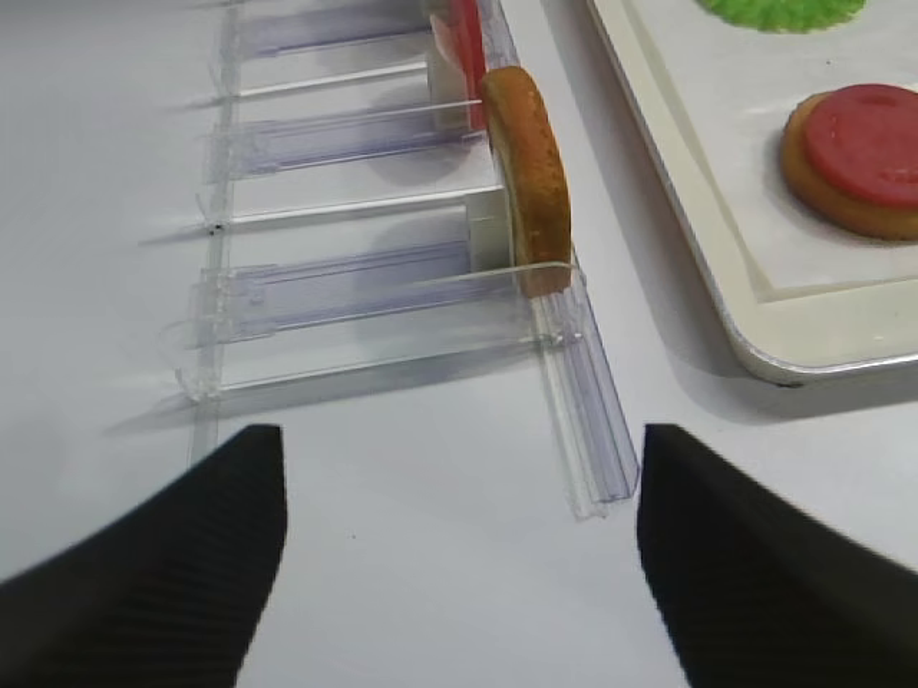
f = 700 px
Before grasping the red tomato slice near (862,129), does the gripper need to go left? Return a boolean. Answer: False
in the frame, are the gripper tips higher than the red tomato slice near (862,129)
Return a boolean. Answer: False.
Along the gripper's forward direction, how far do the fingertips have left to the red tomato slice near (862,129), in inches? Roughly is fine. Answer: About 10 in.
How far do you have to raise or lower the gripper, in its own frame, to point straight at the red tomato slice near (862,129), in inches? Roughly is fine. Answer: Up by 1 in.
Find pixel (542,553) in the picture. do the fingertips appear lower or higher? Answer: Higher.
